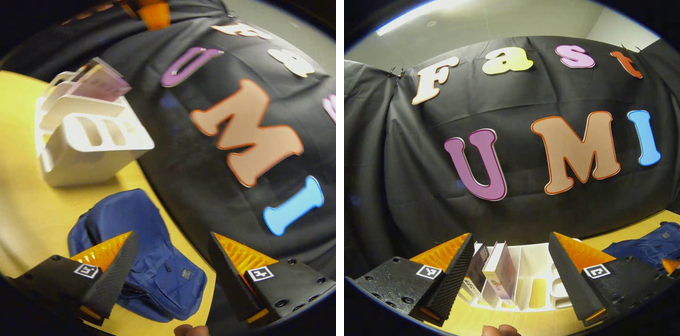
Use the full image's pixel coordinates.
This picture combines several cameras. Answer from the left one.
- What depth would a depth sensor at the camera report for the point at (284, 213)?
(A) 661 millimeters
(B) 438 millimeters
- B
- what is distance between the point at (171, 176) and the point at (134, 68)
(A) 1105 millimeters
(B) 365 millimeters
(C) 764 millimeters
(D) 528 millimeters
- C
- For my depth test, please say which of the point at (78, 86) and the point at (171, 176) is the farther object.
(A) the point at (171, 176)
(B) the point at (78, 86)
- A
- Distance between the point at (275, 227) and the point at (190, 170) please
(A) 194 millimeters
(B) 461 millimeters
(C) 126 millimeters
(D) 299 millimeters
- B
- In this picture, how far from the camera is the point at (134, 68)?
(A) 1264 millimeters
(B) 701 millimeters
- B
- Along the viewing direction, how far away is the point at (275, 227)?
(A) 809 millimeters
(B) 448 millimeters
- B
